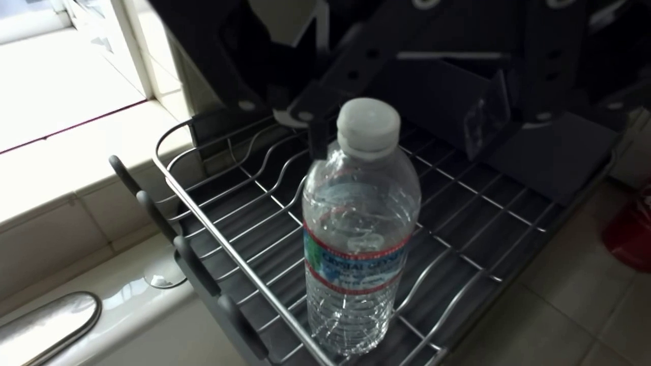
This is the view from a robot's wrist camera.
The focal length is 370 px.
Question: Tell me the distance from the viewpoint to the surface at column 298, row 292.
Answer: ~39.4 centimeters.

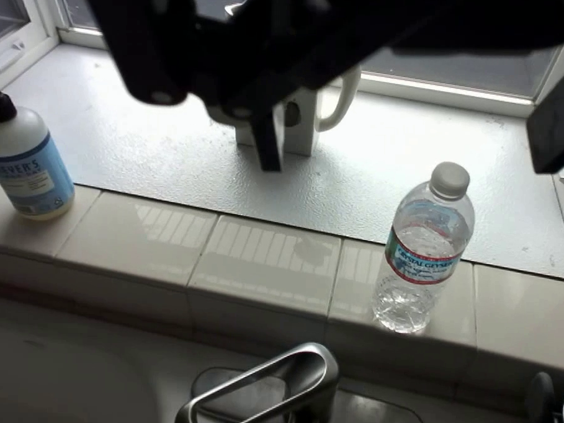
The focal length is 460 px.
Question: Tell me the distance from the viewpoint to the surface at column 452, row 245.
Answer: ~41.3 centimeters.

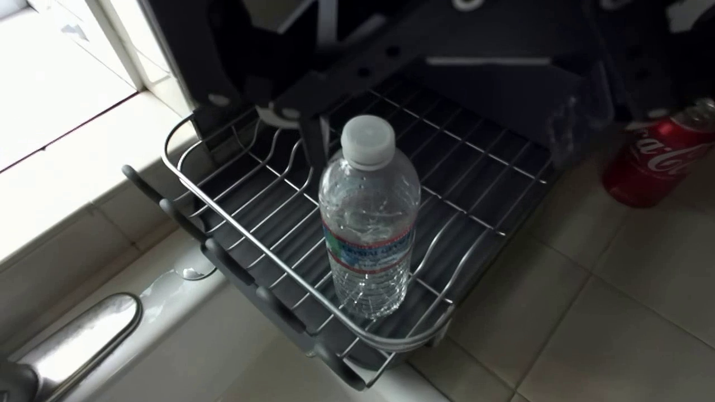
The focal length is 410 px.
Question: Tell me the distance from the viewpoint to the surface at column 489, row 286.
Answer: ~47.0 centimeters.

